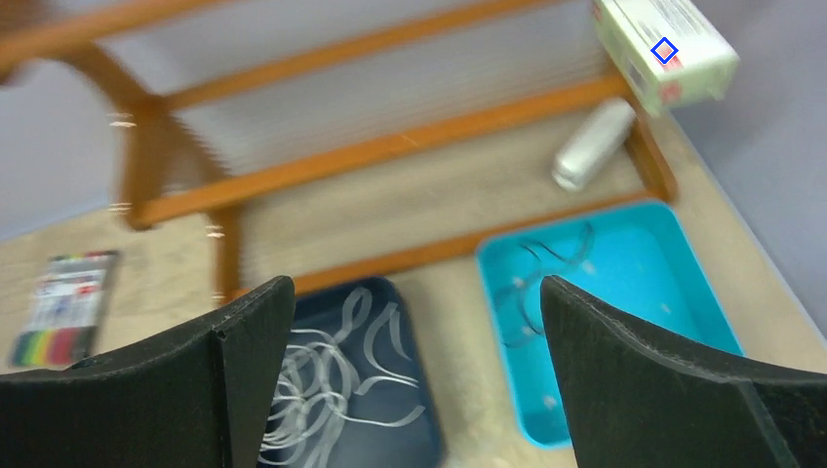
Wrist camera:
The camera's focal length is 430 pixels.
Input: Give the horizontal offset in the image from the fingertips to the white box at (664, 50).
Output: My estimate is 6.6 in to the right.
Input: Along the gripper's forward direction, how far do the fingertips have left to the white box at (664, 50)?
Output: Roughly 7.8 in.
